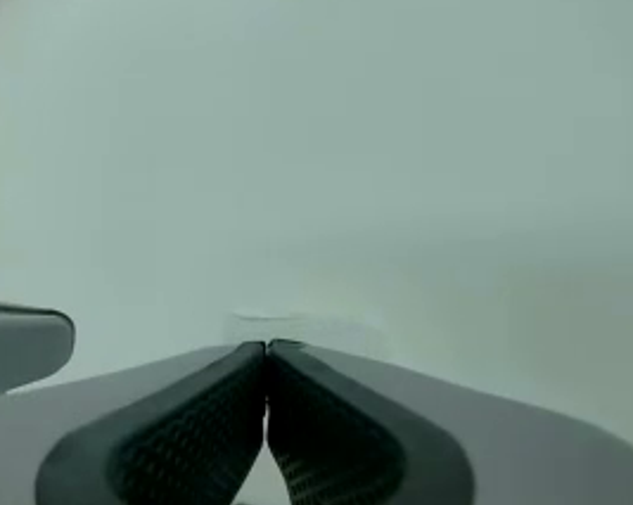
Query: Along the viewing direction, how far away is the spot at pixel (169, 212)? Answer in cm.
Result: 30.8 centimetres
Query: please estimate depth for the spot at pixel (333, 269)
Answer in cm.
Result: 26.0 centimetres
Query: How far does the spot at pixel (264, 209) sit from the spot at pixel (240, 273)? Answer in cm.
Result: 5.4 centimetres
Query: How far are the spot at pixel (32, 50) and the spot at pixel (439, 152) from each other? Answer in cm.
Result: 72.2 centimetres
